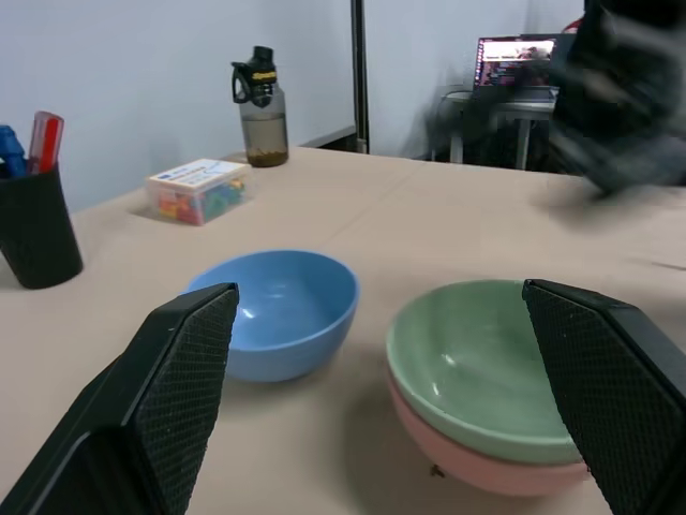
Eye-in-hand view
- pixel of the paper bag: paper bag not found
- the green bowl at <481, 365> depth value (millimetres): 298
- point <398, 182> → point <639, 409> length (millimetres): 668
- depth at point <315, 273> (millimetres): 369
